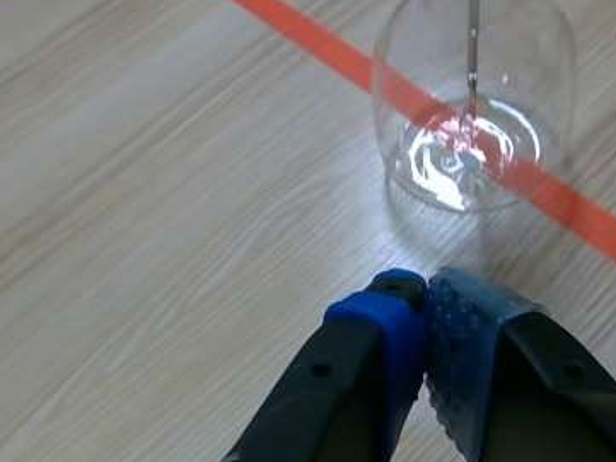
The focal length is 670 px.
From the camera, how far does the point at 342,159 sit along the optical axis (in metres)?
0.361

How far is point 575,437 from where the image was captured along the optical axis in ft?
0.218

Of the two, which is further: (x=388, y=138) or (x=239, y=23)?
(x=239, y=23)

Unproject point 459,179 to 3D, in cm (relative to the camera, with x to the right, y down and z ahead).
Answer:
(7.0, -2.4, 30.7)

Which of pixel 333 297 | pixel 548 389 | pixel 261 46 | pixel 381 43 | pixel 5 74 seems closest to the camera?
pixel 548 389

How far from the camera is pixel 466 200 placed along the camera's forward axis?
0.317 meters

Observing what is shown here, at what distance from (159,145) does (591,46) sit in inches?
9.83

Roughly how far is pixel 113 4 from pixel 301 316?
0.284m

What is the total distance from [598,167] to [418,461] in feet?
0.559

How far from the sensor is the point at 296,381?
7.7 centimetres

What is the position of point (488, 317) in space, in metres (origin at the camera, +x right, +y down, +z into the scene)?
(0.024, 0.012, 0.087)

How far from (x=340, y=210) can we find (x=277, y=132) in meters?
0.068

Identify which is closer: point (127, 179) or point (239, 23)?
point (127, 179)

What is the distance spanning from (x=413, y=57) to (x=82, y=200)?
0.687 ft

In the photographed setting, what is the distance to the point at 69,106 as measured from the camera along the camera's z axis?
1.421ft

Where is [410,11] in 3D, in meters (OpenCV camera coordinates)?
(0.042, -0.090, 0.277)

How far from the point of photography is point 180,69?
0.428 meters

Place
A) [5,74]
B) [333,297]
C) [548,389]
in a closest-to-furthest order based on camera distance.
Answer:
[548,389]
[333,297]
[5,74]

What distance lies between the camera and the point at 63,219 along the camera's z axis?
1.260 ft

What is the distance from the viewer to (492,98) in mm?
276

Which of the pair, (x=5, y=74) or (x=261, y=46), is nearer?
(x=261, y=46)

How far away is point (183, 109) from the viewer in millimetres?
408

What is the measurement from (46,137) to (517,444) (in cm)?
39.7
